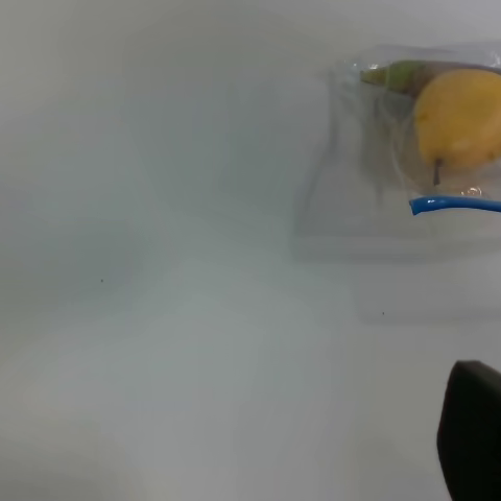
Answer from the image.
Does the bag seen at (359,157) lie left or right of the jaws? Format: JSON
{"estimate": "right"}
How much approach distance remains between the fingertips and the bag seen at (359,157)? (in m) Format: JSON
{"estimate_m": 0.392}
